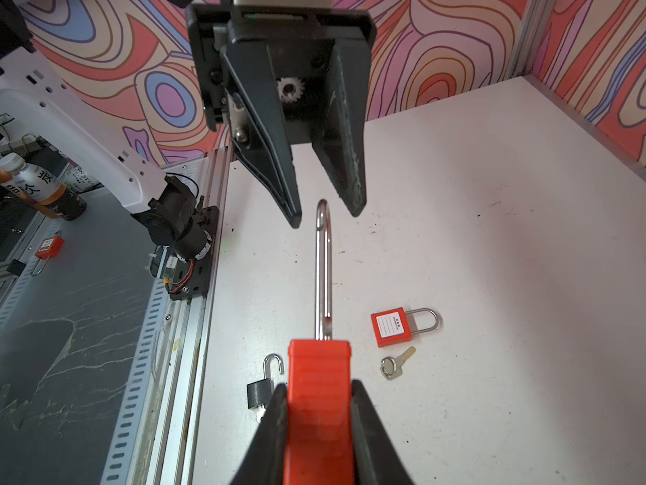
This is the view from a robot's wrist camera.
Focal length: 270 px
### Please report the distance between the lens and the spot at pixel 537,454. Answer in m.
0.286 m

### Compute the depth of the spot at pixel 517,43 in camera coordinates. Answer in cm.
62.7 cm

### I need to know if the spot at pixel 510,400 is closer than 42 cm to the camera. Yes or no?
yes

